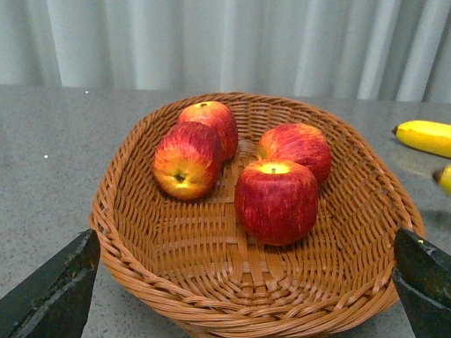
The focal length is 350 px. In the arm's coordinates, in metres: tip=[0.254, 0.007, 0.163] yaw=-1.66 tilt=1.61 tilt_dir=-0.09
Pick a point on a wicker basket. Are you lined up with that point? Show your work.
Wicker basket: at (249, 298)
Where the gripper would land if it went straight down: below the image
Error right in the image ≈ 0.023 m
Error up in the image ≈ 0.090 m
Image right, in the arm's axes = (cos(yaw), sin(yaw)) = (cos(-1.66), sin(-1.66)) = (-0.089, -0.996)
Image up, in the arm's axes = (-sin(yaw), cos(yaw)) = (0.996, -0.089)
Move = error right × image right + error up × image up = 0.023 × (-0.089, -0.996) + 0.090 × (0.996, -0.089) = (0.088, -0.031) m
New position = tip + move = (0.254, 0.007) + (0.088, -0.031) = (0.342, -0.024) m
Distance to move = √(0.088² + (-0.031)²) = 0.093 m
Lined up (within 0.02 m)? 0.093 ≥ 0.02, so no
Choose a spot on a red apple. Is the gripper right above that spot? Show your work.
Red apple: at (212, 113)
Where the gripper would land if it went straight down: below the image
Error right in the image ≈ -0.001 m
Error up in the image ≈ 0.274 m
Image right, in the arm's axes = (cos(yaw), sin(yaw)) = (cos(-1.66), sin(-1.66)) = (-0.089, -0.996)
Image up, in the arm's axes = (-sin(yaw), cos(yaw)) = (0.996, -0.089)
Move = error right × image right + error up × image up = -0.001 × (-0.089, -0.996) + 0.274 × (0.996, -0.089) = (0.273, -0.023) m
New position = tip + move = (0.254, 0.007) + (0.273, -0.023) = (0.527, -0.016) m
Distance to move = √(0.273² + (-0.023)²) = 0.274 m
Lined up (within 0.02 m)? 0.274 ≥ 0.02, so no
